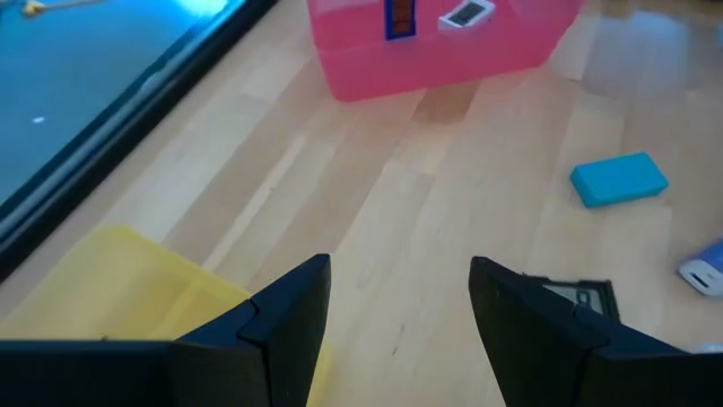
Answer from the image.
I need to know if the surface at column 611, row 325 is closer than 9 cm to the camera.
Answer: yes
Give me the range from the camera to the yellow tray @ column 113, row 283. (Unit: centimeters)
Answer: ~27.1 cm
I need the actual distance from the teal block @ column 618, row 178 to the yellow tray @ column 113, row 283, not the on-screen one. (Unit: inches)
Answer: ~15.9 in
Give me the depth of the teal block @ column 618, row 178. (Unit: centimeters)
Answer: ~29.6 cm
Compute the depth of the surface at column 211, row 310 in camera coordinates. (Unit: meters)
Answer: ~0.279 m
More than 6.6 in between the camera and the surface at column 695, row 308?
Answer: yes
